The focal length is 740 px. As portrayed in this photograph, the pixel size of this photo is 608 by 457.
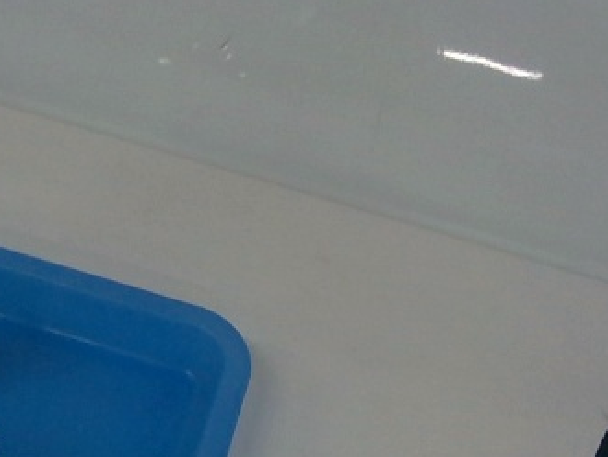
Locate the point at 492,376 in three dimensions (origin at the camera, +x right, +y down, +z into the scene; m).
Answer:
(0.108, 0.086, 0.435)

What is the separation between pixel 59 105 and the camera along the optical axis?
1.781ft

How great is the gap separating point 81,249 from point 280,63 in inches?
7.47

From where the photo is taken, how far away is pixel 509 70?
508 millimetres

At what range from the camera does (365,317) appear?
1.464 ft

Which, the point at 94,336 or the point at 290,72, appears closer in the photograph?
the point at 94,336

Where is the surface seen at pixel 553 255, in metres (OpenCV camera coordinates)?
(0.175, 0.020, 0.545)

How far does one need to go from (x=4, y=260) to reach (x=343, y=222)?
227 mm

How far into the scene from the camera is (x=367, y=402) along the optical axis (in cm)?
40.0

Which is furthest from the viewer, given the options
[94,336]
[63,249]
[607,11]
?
[607,11]

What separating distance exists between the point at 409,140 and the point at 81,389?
0.286m

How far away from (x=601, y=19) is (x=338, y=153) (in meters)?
0.183

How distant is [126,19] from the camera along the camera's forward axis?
51.7cm

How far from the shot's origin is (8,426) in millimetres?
336

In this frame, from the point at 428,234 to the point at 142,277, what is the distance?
0.658 ft

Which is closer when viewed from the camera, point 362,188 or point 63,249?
point 63,249

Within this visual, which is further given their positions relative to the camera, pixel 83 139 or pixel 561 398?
pixel 83 139

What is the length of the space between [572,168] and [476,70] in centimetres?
9.4

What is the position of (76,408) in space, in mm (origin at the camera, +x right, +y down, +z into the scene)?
(-113, 89, 352)

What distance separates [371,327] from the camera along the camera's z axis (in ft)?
1.446

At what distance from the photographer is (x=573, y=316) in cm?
49.2

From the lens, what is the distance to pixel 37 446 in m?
0.332

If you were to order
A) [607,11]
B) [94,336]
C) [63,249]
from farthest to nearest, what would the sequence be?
[607,11] > [63,249] > [94,336]
